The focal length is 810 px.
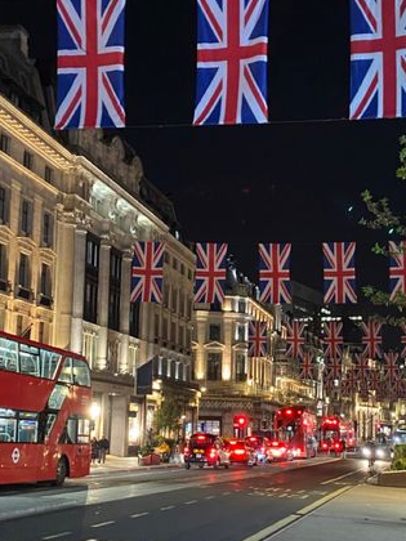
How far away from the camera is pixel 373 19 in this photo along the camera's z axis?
45.9ft

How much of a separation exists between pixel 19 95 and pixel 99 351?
18.5 m

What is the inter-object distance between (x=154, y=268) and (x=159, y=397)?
94.3 ft

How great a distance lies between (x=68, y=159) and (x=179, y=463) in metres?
22.0

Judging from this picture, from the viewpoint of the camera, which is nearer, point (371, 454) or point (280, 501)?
point (280, 501)

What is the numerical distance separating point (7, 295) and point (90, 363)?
11.3m

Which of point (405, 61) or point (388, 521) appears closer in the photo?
point (405, 61)

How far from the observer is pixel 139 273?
4274 cm

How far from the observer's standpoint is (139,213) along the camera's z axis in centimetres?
6677

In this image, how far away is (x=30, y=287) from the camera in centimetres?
5024

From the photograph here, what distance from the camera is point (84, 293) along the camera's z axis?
5621 centimetres

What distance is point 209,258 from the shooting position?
3980 cm

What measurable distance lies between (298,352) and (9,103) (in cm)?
2918

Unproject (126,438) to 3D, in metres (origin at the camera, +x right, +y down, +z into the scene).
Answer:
(-5.85, 12.93, 61.48)

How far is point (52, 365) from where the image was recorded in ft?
93.3

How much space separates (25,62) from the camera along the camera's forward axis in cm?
5376

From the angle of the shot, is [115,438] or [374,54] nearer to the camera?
[374,54]

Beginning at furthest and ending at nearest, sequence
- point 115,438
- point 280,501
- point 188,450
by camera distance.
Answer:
point 115,438 > point 188,450 > point 280,501

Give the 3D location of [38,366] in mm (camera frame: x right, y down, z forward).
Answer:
(-5581, 3255, 27298)

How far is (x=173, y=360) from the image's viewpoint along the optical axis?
248 ft

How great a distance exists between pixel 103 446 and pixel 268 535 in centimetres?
3691

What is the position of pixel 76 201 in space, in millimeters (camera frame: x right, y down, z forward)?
(-8556, -4648, 55307)

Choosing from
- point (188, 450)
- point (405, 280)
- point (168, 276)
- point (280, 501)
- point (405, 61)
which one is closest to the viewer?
point (405, 61)
